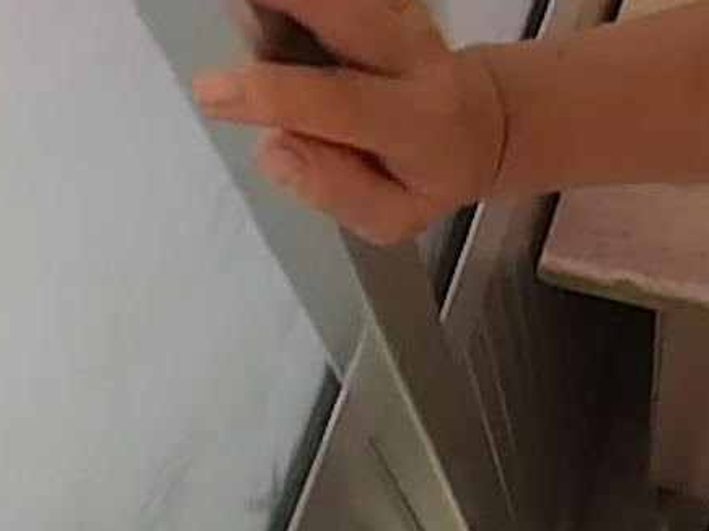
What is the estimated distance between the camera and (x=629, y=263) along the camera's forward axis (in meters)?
0.76

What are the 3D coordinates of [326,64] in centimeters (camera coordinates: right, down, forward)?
(-0.8, -5.8, 32.3)

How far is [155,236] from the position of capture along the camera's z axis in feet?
1.27

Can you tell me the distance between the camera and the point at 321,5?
0.987 ft

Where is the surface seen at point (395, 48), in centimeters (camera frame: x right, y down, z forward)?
(1.2, -6.5, 33.3)

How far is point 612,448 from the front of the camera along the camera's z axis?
141.1cm

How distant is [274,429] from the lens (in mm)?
502

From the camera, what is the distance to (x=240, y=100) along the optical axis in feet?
0.98

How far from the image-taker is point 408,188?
355 millimetres

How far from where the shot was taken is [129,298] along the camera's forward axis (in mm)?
387

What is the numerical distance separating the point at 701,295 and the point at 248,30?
0.51 m

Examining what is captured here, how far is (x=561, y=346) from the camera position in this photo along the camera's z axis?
1.36 metres

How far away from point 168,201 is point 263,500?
176 mm

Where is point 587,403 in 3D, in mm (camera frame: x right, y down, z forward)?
(292, 172, 1400)
